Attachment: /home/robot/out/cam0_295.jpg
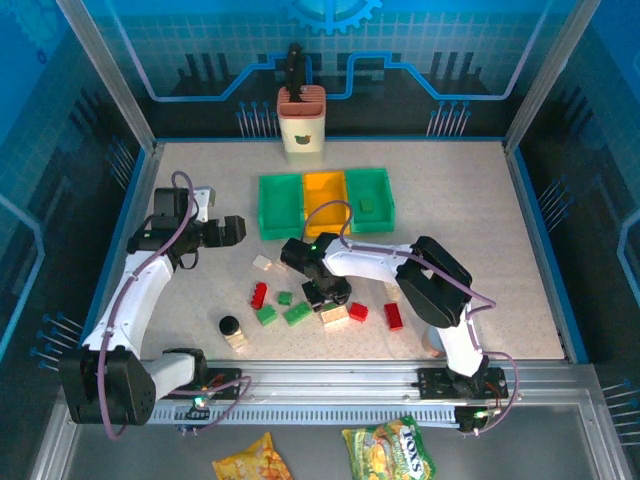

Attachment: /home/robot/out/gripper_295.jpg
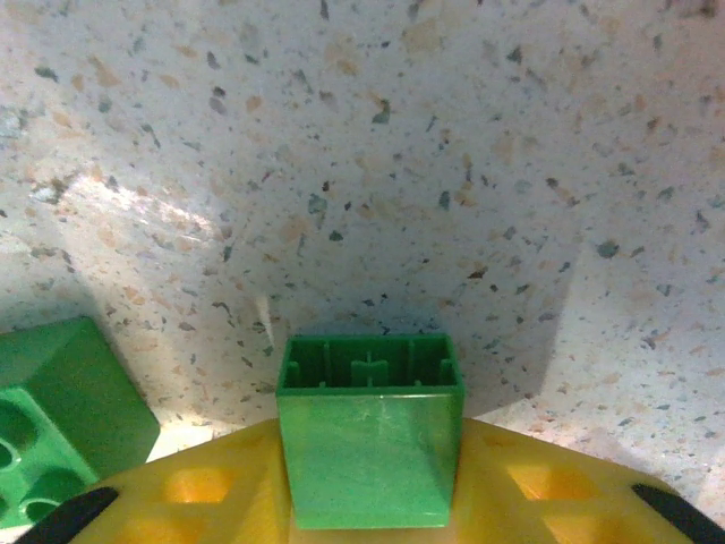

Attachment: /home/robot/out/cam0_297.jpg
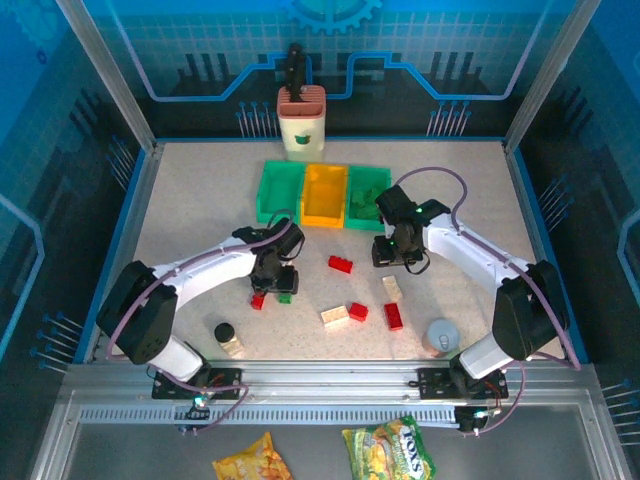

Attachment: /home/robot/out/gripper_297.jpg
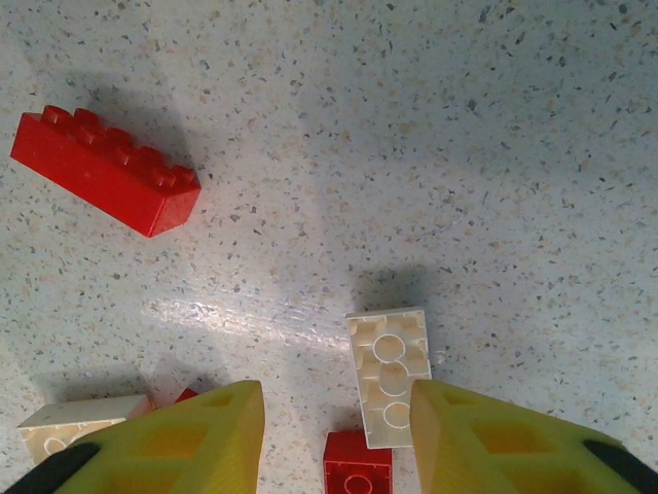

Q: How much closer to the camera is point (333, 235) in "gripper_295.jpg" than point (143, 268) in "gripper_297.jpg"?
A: 12.1 centimeters
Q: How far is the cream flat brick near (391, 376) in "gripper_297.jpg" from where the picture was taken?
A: 16.9 centimeters
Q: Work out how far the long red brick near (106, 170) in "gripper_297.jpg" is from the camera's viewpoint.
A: 15.2 centimeters
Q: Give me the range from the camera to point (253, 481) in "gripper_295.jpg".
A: 6.5 centimeters
